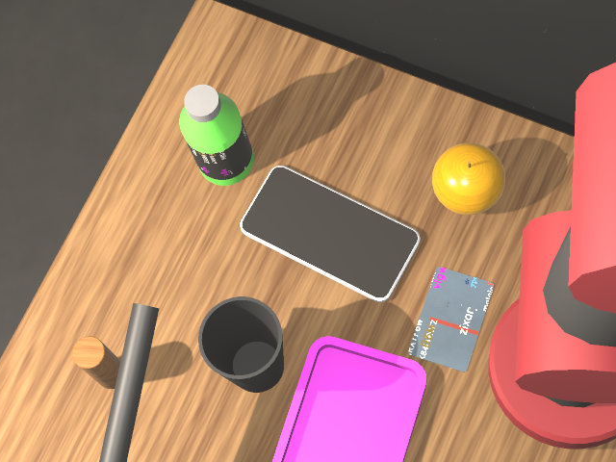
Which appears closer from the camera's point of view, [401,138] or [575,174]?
[575,174]

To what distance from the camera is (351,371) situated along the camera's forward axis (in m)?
1.153

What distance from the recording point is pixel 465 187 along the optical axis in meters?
1.143

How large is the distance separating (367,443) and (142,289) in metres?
0.252

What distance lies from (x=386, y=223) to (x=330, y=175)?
7.4cm

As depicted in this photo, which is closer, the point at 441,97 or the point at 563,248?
the point at 563,248

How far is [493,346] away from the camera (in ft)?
3.664

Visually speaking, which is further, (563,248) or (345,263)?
(345,263)

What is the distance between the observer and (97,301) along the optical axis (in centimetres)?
120.1

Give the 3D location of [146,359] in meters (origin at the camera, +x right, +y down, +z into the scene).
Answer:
(-0.130, 0.104, 1.044)

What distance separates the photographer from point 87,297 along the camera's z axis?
1.204 metres

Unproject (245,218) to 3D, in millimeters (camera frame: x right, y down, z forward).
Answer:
(-58, -12, 1205)

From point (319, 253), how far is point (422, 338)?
0.398 ft

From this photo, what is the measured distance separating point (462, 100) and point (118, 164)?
0.333 metres

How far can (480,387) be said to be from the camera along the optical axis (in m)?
1.140

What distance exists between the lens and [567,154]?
120.3cm

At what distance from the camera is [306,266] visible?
3.903 feet
